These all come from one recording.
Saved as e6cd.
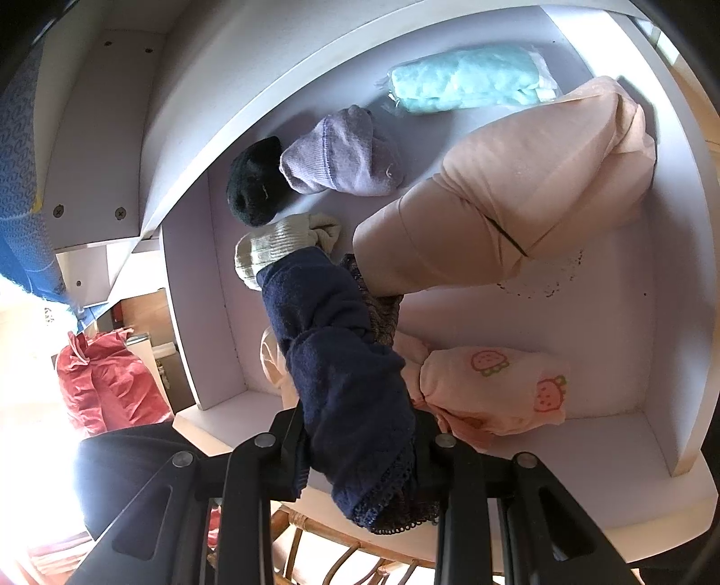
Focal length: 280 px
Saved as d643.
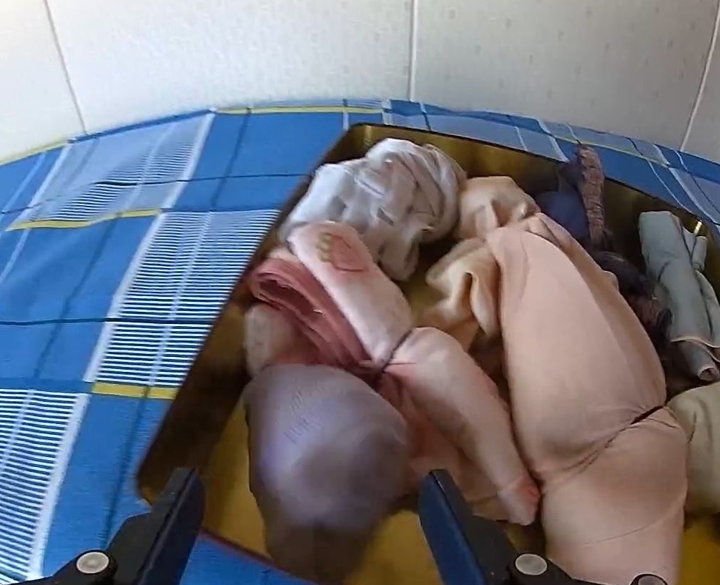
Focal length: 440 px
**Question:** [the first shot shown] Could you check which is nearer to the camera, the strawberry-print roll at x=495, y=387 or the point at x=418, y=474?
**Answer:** point at x=418, y=474

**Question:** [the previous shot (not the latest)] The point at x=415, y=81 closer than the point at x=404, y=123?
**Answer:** yes

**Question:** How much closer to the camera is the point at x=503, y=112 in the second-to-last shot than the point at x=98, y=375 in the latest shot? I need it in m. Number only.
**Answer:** 0.054

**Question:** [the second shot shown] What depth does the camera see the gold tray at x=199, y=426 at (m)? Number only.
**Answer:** 0.151

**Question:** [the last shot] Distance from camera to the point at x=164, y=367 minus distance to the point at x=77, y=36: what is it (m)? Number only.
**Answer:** -0.128

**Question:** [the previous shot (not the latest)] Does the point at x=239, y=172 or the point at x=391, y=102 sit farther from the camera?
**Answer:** point at x=239, y=172

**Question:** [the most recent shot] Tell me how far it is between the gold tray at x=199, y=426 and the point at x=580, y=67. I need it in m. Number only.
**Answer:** 0.485

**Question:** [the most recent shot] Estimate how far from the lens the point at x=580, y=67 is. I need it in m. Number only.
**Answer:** 0.390

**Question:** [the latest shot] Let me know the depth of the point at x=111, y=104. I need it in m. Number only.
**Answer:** 0.393

